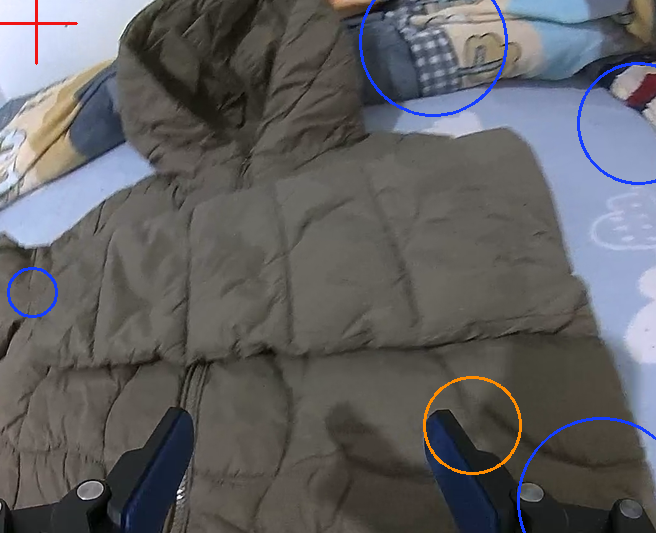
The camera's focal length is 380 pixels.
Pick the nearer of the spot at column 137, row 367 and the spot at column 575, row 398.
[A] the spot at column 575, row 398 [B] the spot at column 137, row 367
A

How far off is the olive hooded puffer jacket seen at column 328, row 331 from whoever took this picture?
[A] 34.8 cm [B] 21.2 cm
B

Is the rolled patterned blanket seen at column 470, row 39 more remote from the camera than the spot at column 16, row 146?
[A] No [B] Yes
A

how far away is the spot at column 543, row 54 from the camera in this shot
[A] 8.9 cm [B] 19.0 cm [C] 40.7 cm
C

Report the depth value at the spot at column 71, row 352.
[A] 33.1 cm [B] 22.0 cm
B

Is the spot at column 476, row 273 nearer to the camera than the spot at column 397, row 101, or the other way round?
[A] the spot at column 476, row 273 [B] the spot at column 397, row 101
A

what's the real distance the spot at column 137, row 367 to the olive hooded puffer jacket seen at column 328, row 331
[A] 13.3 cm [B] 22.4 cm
A

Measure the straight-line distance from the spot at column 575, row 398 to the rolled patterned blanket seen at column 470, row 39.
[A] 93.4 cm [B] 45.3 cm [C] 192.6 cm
B

